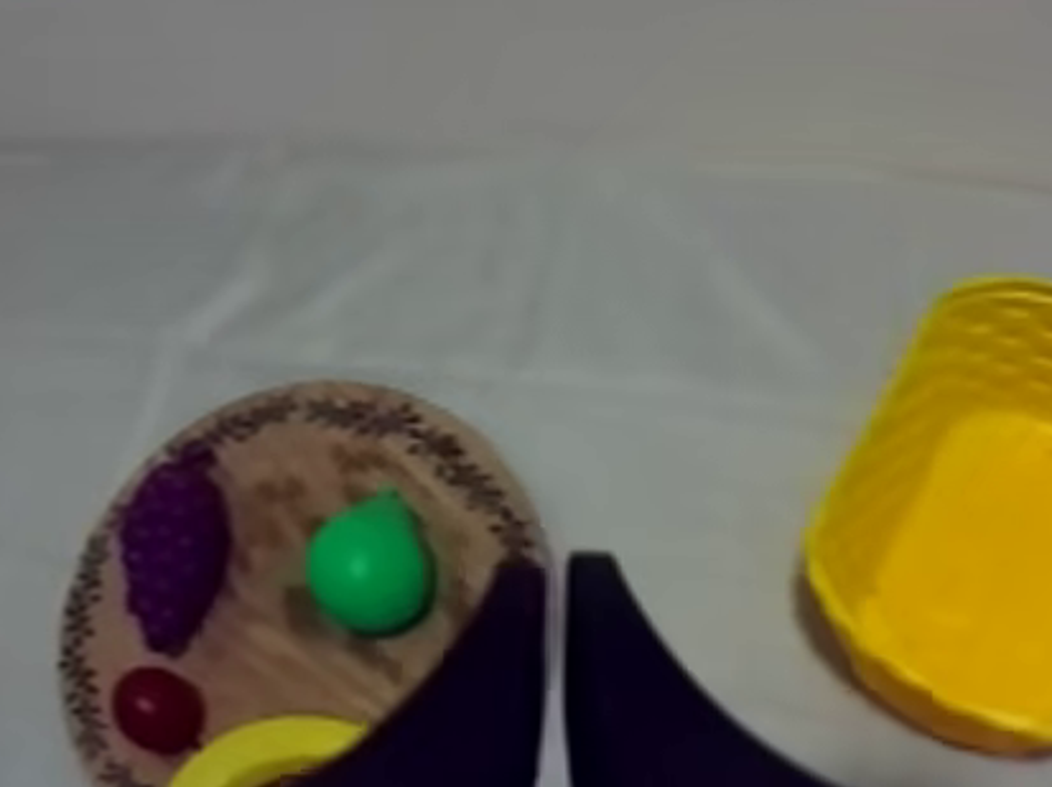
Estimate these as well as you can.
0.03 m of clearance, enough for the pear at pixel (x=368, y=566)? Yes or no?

no

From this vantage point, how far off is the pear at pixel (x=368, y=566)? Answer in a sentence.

The pear at pixel (x=368, y=566) sits about 0.477 m away.

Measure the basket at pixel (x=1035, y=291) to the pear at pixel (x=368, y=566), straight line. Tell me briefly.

About 0.355 m, straight-line.

